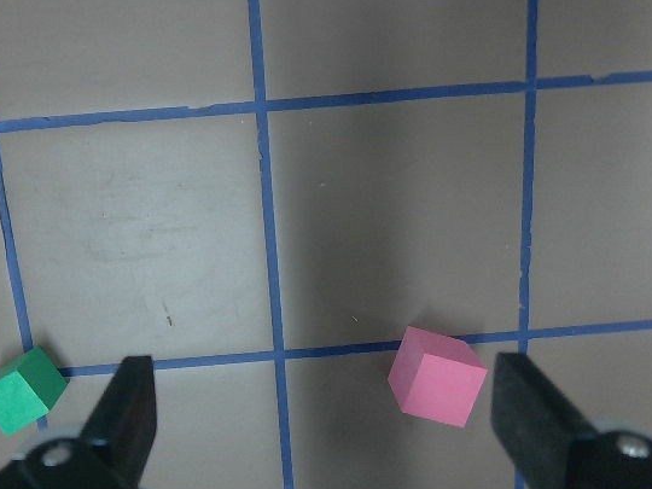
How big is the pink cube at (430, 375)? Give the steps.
Actual size ~ 7.9 cm
Edge pixels: (394, 363), (479, 391)
Size in pixels = sqrt((479 - 394)**2 + (391 - 363)**2) = 89 px
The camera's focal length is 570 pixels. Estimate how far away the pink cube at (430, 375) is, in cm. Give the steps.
Distance from the camera = focal length * actual size / size in pixels = 570 * 7.9 / 89 = 50.6 cm
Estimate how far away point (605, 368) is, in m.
0.560
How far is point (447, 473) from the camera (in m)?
0.581
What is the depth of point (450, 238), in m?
0.525
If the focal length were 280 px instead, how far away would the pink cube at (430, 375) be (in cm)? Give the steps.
Distance from the camera = focal length * actual size / size in pixels = 280 * 7.9 / 89 = 24.9 cm
